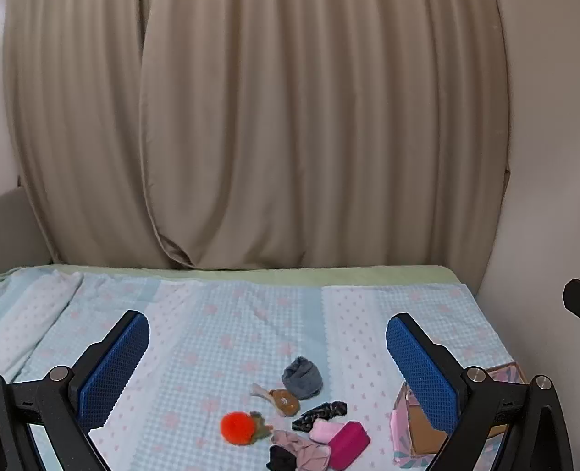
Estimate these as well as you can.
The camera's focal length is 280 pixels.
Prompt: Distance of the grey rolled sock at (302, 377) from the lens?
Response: Approximately 590mm

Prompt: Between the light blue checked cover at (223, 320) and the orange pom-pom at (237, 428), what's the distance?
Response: Approximately 399mm

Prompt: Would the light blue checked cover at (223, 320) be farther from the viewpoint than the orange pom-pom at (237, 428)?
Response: Yes

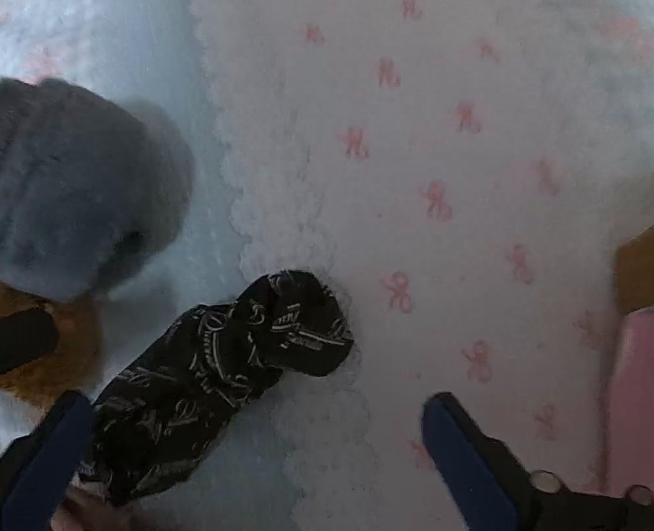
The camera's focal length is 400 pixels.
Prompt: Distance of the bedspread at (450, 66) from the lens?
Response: Approximately 150mm

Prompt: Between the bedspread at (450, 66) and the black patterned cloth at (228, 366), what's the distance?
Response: Approximately 146mm

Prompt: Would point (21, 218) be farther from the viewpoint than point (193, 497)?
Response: No

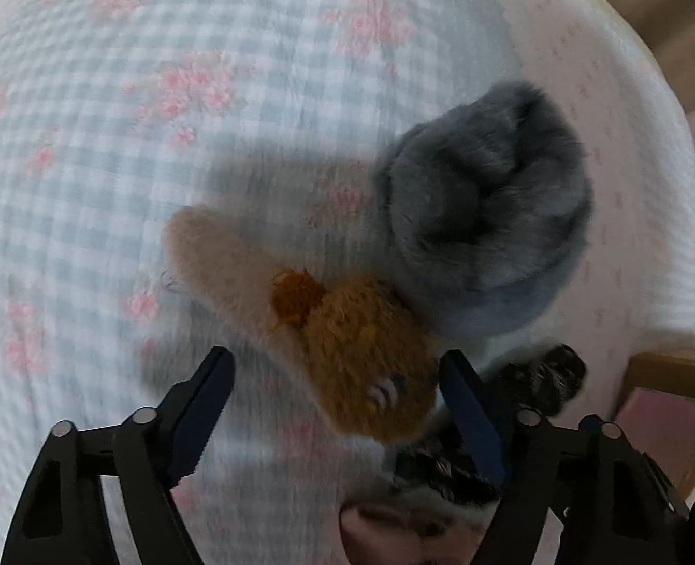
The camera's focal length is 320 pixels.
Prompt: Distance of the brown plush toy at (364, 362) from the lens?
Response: Approximately 100mm

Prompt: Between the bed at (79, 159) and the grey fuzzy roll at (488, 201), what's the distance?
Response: Approximately 169mm

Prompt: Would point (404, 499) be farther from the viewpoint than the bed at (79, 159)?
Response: Yes

